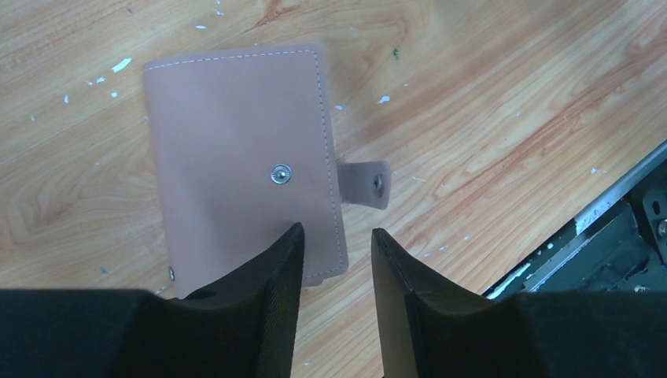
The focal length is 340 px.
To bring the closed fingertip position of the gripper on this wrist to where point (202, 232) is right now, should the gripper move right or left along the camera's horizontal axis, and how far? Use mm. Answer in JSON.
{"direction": "left", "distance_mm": 57}

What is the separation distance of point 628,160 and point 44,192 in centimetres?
35.1

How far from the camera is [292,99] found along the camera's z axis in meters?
0.143

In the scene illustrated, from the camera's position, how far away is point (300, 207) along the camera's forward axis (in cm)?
15.0

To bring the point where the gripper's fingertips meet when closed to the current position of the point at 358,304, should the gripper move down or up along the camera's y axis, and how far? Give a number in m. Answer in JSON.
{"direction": "down", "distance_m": 0.044}

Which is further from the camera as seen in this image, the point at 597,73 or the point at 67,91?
the point at 597,73

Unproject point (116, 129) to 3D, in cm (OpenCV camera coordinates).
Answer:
(-9.9, -2.8, 14.9)

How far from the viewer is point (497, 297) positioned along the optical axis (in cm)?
22.1

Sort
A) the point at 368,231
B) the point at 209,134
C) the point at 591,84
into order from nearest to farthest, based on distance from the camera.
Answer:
the point at 209,134
the point at 368,231
the point at 591,84

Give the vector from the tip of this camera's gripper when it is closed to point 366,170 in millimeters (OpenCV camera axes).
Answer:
(13, -28, 4)

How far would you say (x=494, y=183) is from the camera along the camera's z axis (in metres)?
0.210

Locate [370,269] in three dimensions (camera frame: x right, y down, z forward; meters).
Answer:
(0.017, 0.043, 0.191)

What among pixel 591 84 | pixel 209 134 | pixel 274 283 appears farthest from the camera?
pixel 591 84

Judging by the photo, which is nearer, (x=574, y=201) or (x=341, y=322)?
(x=341, y=322)

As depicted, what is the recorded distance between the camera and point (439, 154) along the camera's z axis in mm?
197

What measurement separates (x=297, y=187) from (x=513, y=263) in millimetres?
159

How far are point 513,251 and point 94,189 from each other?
236 millimetres

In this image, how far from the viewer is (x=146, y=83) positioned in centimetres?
13.5

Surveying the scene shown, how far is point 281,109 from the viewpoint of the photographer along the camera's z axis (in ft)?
0.465

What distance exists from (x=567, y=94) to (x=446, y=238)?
127 millimetres

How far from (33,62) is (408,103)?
0.563 ft

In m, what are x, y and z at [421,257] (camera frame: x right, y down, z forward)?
(0.048, 0.039, 0.200)

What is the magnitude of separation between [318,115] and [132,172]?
0.088 meters

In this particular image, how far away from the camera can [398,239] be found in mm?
195

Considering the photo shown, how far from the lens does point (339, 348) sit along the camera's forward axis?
0.624 feet

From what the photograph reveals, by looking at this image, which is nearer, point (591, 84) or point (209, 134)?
point (209, 134)

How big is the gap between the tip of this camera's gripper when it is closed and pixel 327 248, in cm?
1.3
